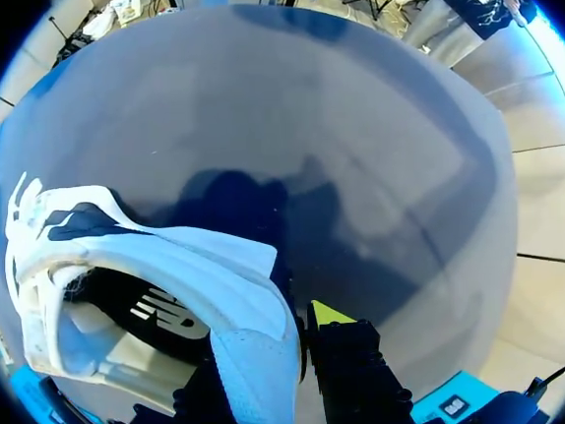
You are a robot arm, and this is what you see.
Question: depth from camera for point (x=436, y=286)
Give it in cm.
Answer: Approximately 20.1 cm.

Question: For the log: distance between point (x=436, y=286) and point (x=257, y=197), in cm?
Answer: Approximately 24.4 cm.

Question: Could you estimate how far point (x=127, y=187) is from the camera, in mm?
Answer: Approximately 148 mm.

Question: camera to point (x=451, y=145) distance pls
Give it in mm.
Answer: Approximately 213 mm.

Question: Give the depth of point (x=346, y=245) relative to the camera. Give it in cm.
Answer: Approximately 17.9 cm.

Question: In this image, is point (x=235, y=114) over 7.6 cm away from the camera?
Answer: Yep.

